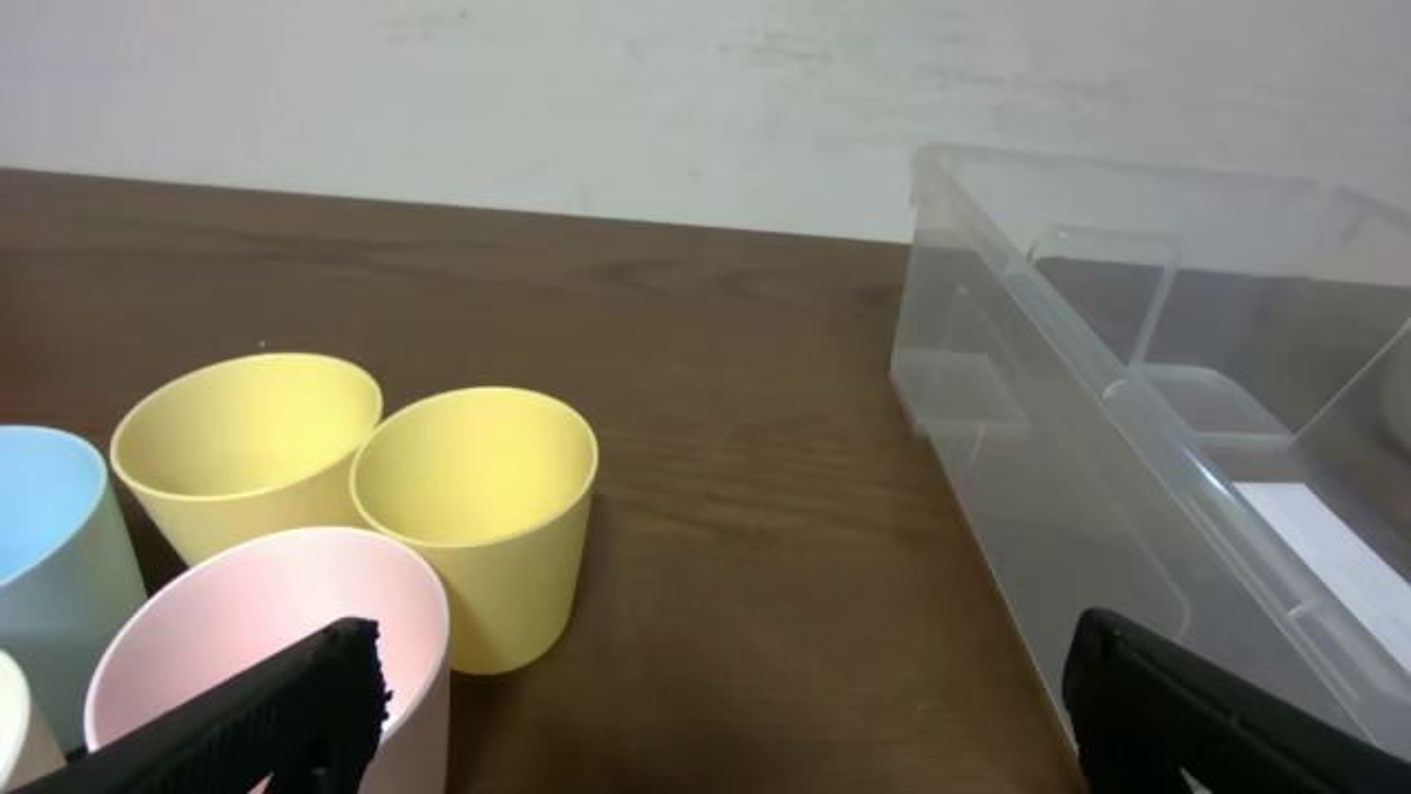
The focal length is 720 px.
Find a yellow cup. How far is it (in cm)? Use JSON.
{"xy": [477, 464], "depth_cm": 27.4}
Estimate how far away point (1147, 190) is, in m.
0.41
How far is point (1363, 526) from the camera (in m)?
0.37
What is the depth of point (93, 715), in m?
0.15
